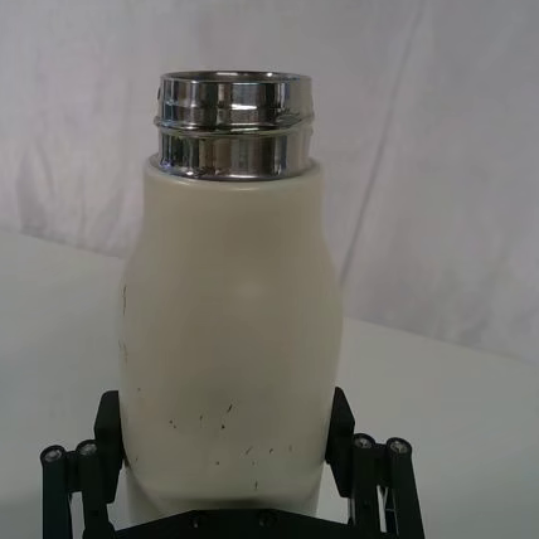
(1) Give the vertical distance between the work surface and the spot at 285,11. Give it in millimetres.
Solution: ~253 mm
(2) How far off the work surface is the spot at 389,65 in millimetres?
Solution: ~212 mm
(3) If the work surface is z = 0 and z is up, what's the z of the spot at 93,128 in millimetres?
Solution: ~129 mm
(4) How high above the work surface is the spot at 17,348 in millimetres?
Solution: ~0 mm
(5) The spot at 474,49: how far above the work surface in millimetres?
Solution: ~227 mm
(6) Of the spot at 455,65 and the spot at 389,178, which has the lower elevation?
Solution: the spot at 389,178
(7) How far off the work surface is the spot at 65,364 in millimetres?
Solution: ~0 mm
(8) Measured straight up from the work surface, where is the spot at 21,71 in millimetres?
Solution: ~187 mm
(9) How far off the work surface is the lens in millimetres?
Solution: ~235 mm
